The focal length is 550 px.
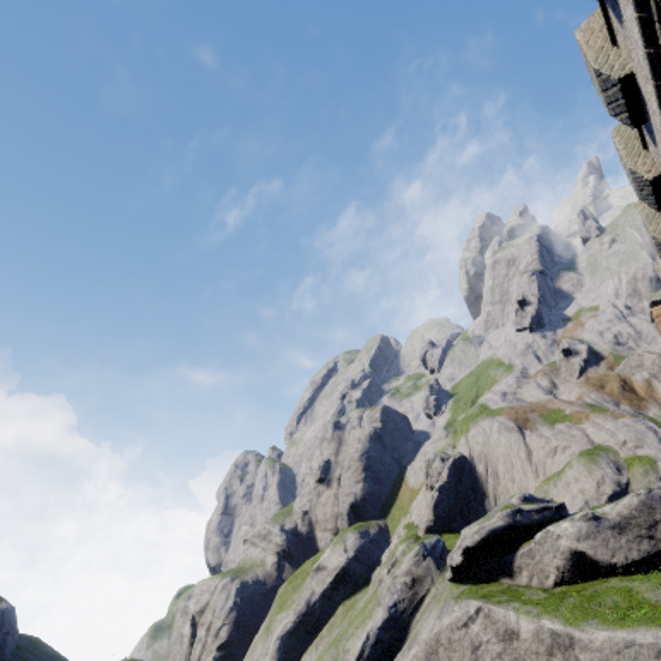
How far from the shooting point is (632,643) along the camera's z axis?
26.4 metres

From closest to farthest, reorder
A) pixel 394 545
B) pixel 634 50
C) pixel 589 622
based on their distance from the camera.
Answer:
pixel 634 50
pixel 589 622
pixel 394 545

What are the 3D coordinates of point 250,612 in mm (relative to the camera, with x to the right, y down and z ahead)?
(-9321, 34971, 70645)

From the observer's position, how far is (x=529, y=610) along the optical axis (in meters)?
32.9

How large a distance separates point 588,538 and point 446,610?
11.1m

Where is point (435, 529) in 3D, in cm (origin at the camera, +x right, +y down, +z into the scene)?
(1208, 2205, 6049)

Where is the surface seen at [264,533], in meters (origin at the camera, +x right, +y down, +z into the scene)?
(-8.72, 28.72, 80.08)

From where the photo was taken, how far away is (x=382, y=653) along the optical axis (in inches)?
1842

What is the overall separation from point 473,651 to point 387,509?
45.2 metres

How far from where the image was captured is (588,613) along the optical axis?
3078cm

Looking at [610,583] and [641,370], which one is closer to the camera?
[610,583]

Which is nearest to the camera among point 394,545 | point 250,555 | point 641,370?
point 394,545

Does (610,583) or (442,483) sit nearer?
(610,583)

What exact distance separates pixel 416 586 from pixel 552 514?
1685 centimetres

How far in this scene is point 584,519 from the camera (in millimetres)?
36478

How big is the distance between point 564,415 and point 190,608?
5226 centimetres

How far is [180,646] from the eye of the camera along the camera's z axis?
69.8 m

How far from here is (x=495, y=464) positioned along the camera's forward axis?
6475cm

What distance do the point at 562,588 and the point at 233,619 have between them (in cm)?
4645

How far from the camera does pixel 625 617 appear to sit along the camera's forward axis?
95.7ft

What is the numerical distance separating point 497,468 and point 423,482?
14.8 meters

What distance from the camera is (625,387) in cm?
7130
